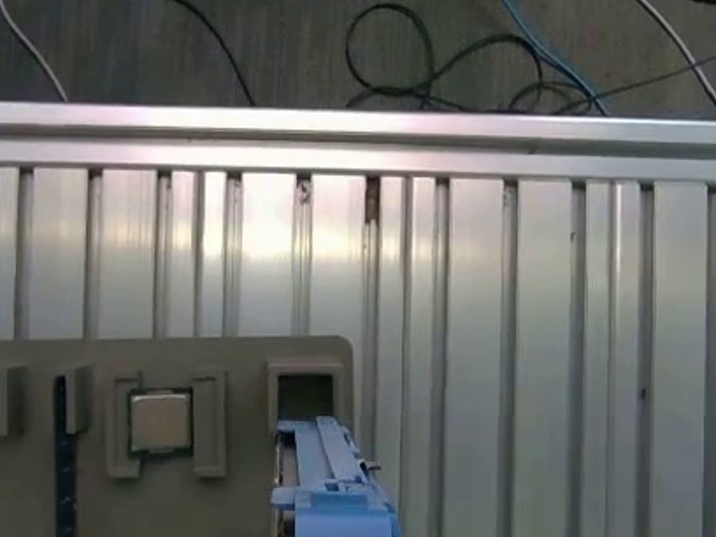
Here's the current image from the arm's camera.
camera range to the surface at column 186, row 322 (millimetres): 391
distance between the surface at column 34, row 307 and the surface at column 186, row 322 (millimetres): 88
camera range to the surface at column 534, row 176 (millimetres): 422
the surface at column 34, row 307 observed depth (millimetres): 381
depth at the surface at column 704, row 181 (millimetres): 431
the surface at column 530, row 192 observed depth (millimetres): 420
the surface at column 597, row 390 z-depth (millimetres): 415
